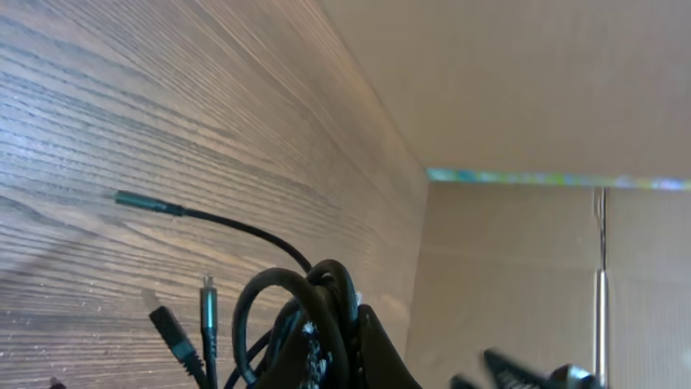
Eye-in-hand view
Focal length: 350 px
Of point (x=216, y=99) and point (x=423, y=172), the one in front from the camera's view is point (x=216, y=99).
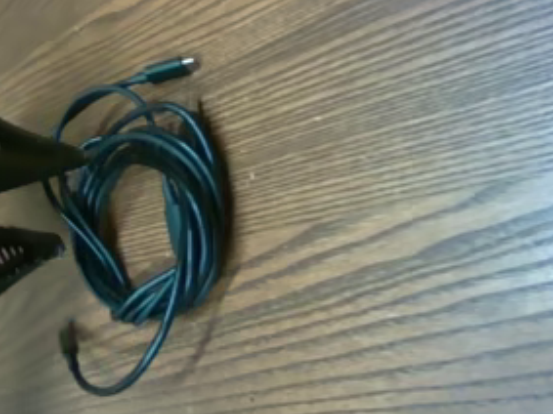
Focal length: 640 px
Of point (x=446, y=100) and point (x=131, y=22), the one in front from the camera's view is point (x=446, y=100).
